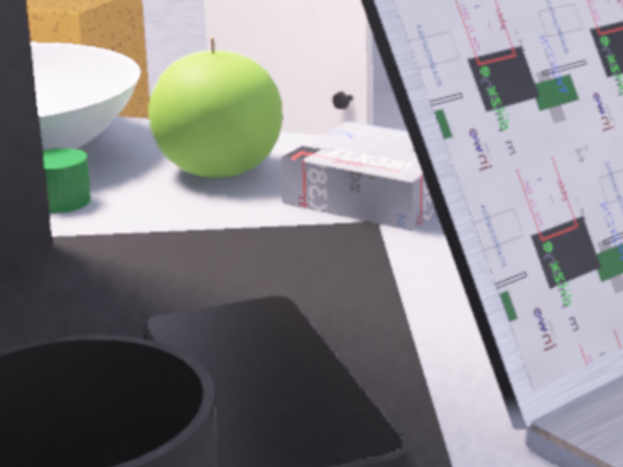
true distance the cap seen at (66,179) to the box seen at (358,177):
16.4cm
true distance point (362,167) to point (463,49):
19.8cm
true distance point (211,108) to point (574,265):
28.3cm
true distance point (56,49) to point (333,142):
25.2cm
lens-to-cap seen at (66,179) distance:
71.4cm
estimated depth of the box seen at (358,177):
68.9cm
